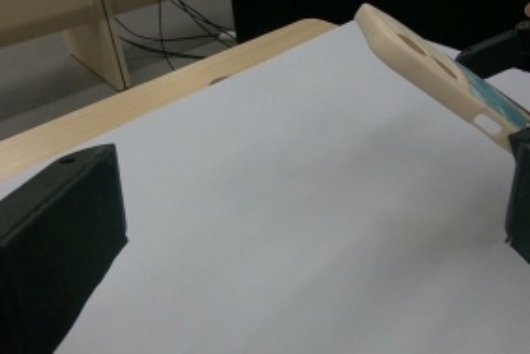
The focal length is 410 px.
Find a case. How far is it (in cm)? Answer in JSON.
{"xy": [437, 73], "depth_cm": 18.6}
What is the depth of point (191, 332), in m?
0.24
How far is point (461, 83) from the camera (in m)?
0.20
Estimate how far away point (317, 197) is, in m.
0.33
